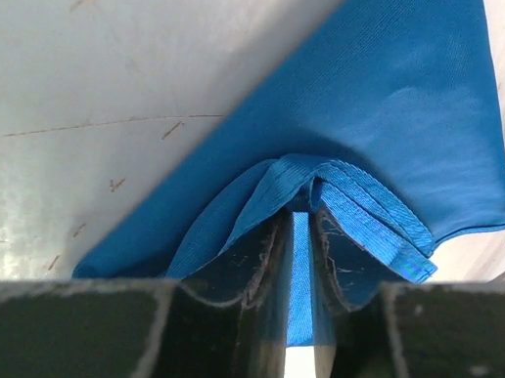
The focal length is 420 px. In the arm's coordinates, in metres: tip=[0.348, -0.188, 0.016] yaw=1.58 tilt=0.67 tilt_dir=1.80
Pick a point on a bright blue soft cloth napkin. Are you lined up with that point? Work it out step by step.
Bright blue soft cloth napkin: pixel (362, 135)
Where the gripper would land if it went straight down: (283, 194)
Gap right in the picture ≈ 0.031 m
Gap up in the picture ≈ 0.017 m
Picture right, in the arm's axes = (cos(yaw), sin(yaw)) = (cos(1.58), sin(1.58)) = (-0.009, 1.000)
Picture up, in the arm's axes = (-sin(yaw), cos(yaw)) = (-1.000, -0.009)
Move = gap right · picture right + gap up · picture up = 0.031 · (-0.009, 1.000) + 0.017 · (-1.000, -0.009) = (-0.017, 0.031) m
New position = tip + move = (0.348, -0.188) + (-0.017, 0.031) = (0.331, -0.157) m
Distance to move = √((-0.017)² + 0.031²) = 0.035 m
Lined up (within 0.02 m)? 0.035 ≥ 0.02, so no
